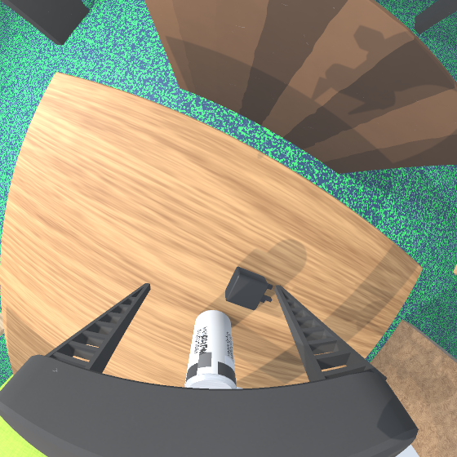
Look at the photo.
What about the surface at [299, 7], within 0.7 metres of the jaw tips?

yes

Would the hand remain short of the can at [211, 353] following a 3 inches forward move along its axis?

no

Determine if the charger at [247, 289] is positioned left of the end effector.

no

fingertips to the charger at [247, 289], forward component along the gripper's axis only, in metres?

0.100 metres

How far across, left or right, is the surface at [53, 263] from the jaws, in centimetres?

28.1 centimetres left

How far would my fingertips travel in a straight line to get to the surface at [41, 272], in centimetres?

35.0 centimetres

